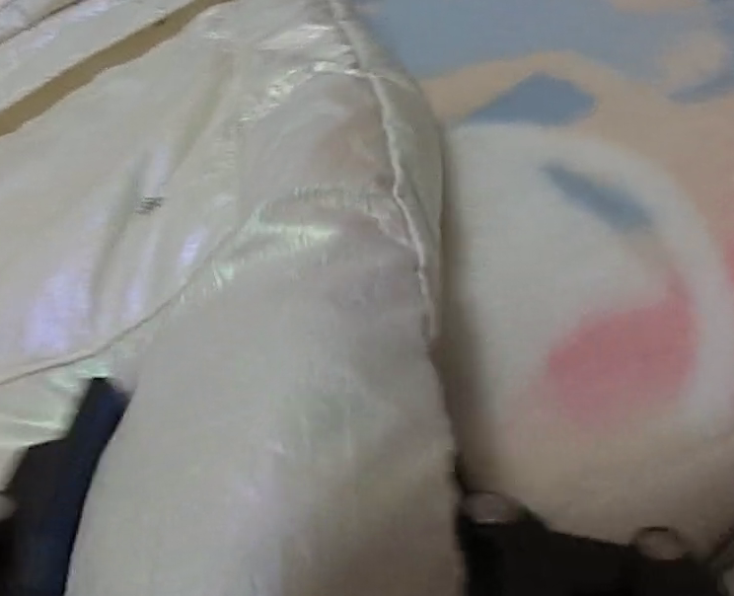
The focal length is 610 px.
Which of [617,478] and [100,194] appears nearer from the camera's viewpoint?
[617,478]

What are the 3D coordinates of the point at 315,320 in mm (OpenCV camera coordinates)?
(-8, 3, 95)

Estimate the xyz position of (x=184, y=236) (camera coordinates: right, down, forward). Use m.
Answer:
(-0.042, -0.014, 0.134)

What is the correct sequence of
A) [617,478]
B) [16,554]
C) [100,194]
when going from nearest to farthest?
1. [16,554]
2. [617,478]
3. [100,194]

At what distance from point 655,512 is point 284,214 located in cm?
9.5

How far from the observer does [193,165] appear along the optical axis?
0.485 ft

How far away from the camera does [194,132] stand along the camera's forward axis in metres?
0.158

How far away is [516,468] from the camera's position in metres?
0.112

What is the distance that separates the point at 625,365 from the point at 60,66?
0.234 meters

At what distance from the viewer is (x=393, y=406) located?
3.52 inches

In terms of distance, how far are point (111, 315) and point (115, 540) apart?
70 mm

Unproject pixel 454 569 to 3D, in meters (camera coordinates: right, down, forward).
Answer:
(0.014, 0.039, 0.082)

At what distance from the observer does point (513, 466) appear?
113mm

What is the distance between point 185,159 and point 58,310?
52mm

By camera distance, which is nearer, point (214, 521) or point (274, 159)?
point (214, 521)

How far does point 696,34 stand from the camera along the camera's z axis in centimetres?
16.5

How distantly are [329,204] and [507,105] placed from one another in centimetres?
8.5

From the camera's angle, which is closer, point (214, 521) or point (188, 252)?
point (214, 521)

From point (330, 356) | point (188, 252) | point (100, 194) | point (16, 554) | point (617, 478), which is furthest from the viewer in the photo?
point (100, 194)

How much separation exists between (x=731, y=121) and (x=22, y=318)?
198 millimetres

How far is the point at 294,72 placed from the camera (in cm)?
15.6

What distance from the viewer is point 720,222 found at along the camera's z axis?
0.127 m

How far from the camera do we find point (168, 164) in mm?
154
